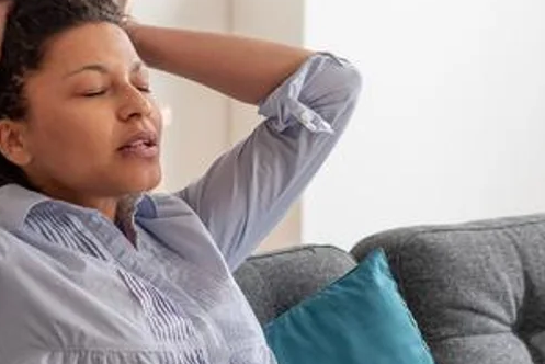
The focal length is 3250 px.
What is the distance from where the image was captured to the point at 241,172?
3593 millimetres

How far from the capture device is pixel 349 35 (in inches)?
255

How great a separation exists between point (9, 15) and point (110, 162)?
0.67 feet

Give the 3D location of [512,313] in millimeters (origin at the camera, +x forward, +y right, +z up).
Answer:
(3951, 293, -160)

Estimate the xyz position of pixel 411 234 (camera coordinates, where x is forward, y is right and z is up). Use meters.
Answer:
(3.92, 0.17, -0.06)

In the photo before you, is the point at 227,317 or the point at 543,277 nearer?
the point at 227,317

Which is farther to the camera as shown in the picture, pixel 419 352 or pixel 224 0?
pixel 224 0

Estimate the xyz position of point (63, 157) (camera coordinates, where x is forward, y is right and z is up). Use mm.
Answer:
(3337, -214, 25)

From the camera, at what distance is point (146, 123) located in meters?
3.35

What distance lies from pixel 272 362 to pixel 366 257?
44cm

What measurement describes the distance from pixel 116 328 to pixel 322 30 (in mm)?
3273

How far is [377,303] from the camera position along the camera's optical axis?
3644 mm

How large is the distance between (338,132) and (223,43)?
0.17 m

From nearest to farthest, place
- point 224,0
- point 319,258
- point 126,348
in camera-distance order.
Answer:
point 126,348
point 319,258
point 224,0

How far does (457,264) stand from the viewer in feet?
12.7

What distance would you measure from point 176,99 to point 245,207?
294 centimetres

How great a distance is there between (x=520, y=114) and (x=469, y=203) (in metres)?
0.23

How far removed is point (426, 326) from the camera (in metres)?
3.84

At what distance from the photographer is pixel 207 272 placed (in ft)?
11.2

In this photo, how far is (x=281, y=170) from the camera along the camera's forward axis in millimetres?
3617

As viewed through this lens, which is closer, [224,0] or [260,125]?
[260,125]

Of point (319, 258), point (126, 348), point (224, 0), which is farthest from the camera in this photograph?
point (224, 0)

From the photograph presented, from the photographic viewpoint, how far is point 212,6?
652cm
